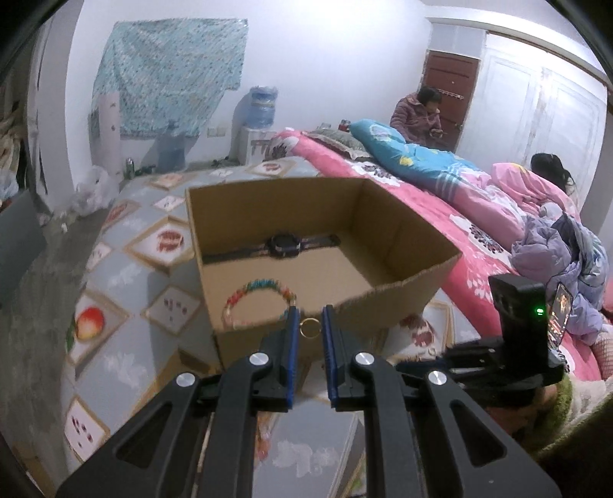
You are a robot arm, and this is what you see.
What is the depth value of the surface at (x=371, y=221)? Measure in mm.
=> 403 mm
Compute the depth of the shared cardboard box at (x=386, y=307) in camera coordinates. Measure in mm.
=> 225 mm
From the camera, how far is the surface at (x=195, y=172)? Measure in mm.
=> 582 mm
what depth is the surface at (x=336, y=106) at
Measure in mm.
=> 2055 mm
